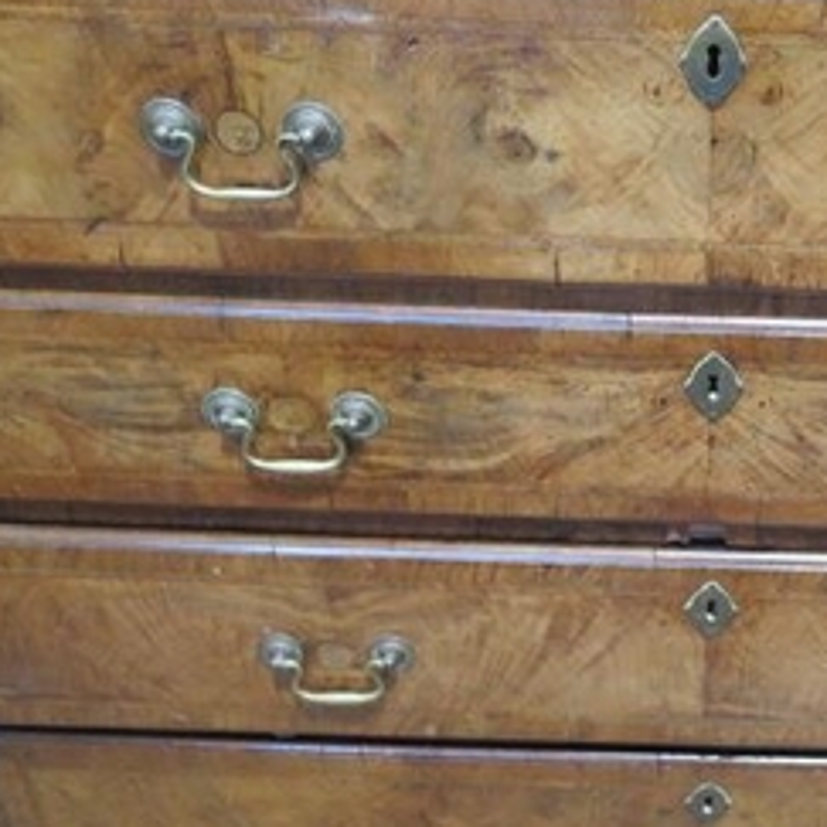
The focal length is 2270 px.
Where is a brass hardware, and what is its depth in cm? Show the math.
Position in the image: (290, 148)
Opposite edges: (144, 137), (338, 154)
Size in the image = √((338 − 144)² + (154 − 137)²) = 195 px
Real size ≈ 10.3 cm
Depth = focal length × real size ÷ size in the image = 2270 × 10.3 ÷ 195 = 119.9 cm
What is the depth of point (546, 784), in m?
1.494
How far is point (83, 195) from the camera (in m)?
1.229
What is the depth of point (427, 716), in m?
1.455
